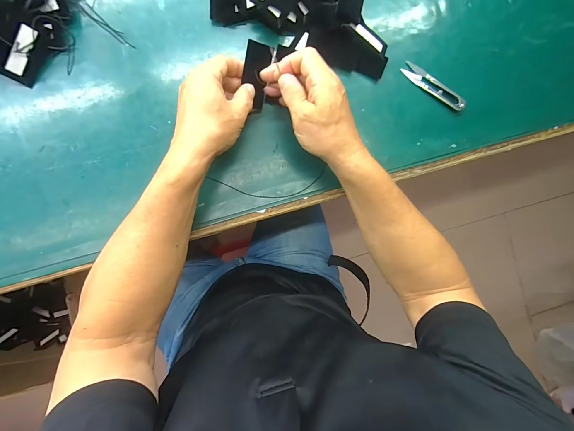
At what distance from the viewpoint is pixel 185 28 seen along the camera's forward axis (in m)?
0.36

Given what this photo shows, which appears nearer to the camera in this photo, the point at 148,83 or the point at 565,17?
the point at 148,83

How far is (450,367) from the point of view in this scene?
25.1cm

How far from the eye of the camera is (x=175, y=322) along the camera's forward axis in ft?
1.69

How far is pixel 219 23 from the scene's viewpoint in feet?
1.21

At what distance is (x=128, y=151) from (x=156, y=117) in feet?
0.18

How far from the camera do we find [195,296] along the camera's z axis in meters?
0.53

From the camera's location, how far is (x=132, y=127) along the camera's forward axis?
0.35 m

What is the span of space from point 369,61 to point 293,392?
15.93 inches

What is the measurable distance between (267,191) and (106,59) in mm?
261

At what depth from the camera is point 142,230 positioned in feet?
0.91

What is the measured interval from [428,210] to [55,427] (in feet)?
5.91

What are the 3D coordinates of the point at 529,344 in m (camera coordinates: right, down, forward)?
(1.133, 0.603, 1.301)

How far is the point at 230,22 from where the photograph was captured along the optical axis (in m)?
0.37

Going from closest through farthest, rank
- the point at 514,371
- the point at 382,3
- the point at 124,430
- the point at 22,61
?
the point at 124,430 < the point at 514,371 < the point at 22,61 < the point at 382,3

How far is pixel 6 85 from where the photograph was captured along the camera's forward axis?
33.3 cm

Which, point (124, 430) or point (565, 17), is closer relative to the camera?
point (124, 430)

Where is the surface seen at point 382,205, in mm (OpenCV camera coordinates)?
(108, -11, 315)

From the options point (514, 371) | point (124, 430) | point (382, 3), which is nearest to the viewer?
point (124, 430)

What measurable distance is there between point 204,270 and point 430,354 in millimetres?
442

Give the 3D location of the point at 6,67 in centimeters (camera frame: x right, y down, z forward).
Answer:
(-32.3, -17.0, 32.0)

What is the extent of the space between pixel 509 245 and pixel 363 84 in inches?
52.29

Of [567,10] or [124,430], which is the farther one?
[567,10]
